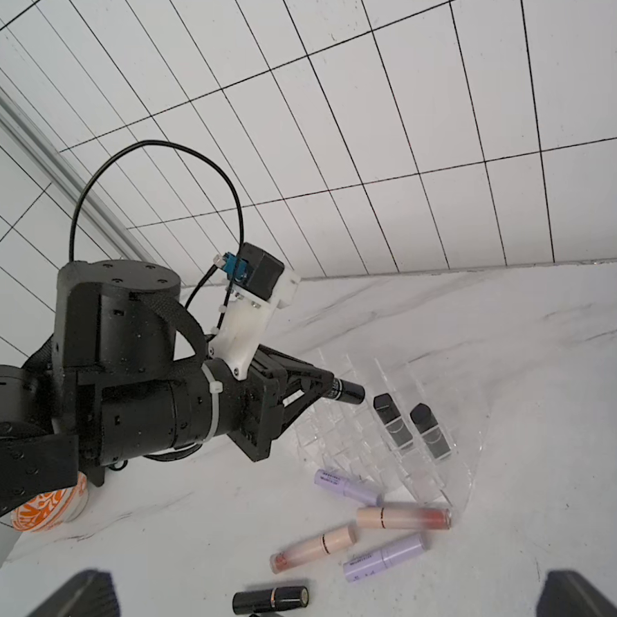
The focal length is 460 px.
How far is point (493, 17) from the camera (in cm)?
42.9
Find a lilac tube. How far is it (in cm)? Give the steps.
Pixel: (407, 547)
Opposite edges: (345, 575), (422, 541)
Size in the image = √((422 − 345)² + (575 − 541)²) = 84 px
Real size ≈ 8.0 cm
Depth = focal length × real size / size in the image = 460 × 8.0 / 84 = 43.8 cm
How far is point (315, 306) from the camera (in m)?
0.718
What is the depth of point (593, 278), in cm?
53.1
